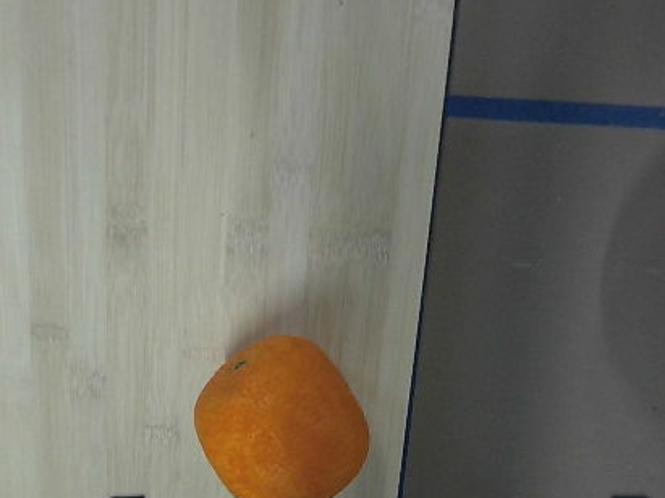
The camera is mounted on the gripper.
Depth to the surface at (364, 84), please. Report lengths in cm. Reply in plain English.
Answer: The photo places the surface at (364, 84) at a depth of 33.1 cm.
Estimate the camera's range to the surface at (102, 31). Report lengths in cm. Reply in plain English.
Answer: Relative to the camera, the surface at (102, 31) sits at a depth of 32.6 cm.
I'd like to know the distance between the surface at (277, 183) and the surface at (413, 246). Report lengths in cm. Reply in plain English.
Answer: As the crow flies, the surface at (277, 183) to the surface at (413, 246) is 6.9 cm.
Say the depth of the surface at (476, 228). Report lengths in cm. Reply in plain English.
Answer: The camera is separated from the surface at (476, 228) by 35.9 cm.
how far is it the surface at (476, 228) to the surface at (515, 16)
Report lengths in cm. Reply in plain English.
Answer: The Euclidean distance from the surface at (476, 228) to the surface at (515, 16) measures 9.6 cm.
